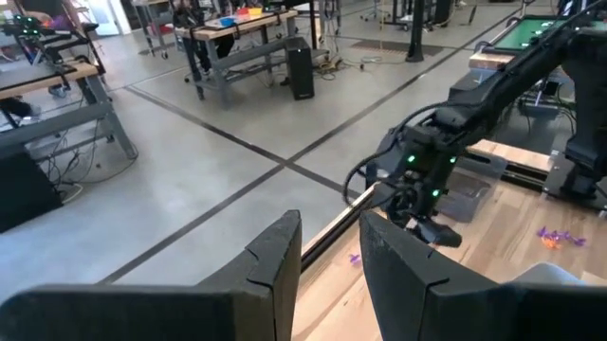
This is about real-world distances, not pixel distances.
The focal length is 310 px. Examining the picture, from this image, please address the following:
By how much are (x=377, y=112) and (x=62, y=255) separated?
9.343 feet

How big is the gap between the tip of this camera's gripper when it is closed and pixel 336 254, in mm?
568

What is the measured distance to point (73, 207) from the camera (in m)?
2.316

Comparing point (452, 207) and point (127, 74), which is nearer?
point (452, 207)

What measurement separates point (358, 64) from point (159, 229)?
3583 mm

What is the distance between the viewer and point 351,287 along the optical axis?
0.584 metres

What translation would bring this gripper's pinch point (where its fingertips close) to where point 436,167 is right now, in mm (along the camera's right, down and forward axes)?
(191, -28, 359)

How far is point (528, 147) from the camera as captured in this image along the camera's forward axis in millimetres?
2225

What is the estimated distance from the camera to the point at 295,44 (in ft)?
11.394

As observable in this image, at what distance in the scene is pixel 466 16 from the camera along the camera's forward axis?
597.3cm

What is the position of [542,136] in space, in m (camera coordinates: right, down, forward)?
(1.813, -0.276, 2.318)

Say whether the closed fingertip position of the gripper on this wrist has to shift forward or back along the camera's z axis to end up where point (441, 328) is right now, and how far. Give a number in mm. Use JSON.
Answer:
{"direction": "back", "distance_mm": 54}

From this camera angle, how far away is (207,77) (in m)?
3.868

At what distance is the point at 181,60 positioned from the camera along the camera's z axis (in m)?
5.657

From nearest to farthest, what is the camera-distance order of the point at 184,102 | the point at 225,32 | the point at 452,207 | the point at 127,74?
the point at 452,207
the point at 225,32
the point at 184,102
the point at 127,74

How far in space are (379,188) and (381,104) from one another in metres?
2.997

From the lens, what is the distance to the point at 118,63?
19.001 ft

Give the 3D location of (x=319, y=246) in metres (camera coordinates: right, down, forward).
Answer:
(0.030, 0.160, 0.664)

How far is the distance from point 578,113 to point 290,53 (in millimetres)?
3091

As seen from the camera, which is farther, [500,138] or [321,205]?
[500,138]

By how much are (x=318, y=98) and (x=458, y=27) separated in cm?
374.9

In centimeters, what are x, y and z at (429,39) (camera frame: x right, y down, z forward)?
(211.7, -229.0, 521.9)

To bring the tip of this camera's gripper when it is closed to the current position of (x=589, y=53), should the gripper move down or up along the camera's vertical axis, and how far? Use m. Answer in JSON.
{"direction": "up", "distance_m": 0.194}

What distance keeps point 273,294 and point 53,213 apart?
2932 millimetres

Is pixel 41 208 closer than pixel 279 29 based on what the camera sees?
Yes

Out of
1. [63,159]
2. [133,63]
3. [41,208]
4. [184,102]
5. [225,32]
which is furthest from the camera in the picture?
[133,63]

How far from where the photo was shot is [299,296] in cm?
57.9
